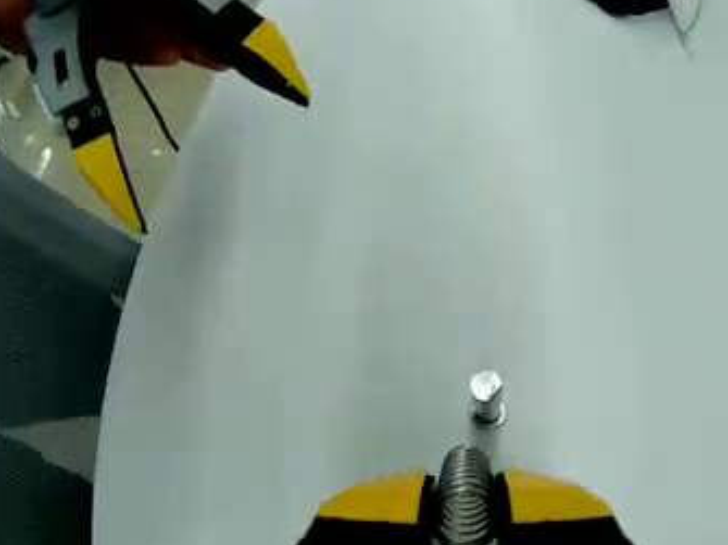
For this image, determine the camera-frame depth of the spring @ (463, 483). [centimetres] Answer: Its depth is about 10.7 centimetres.
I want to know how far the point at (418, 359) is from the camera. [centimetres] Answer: It's roughly 22.2 centimetres from the lens.
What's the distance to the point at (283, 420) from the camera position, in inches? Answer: The point at (283, 420) sits about 8.9 inches away.
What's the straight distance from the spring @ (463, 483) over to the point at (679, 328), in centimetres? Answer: Best guess: 15.9 centimetres.
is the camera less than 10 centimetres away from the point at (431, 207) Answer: Nope
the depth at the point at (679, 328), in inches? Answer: 7.5 inches from the camera.
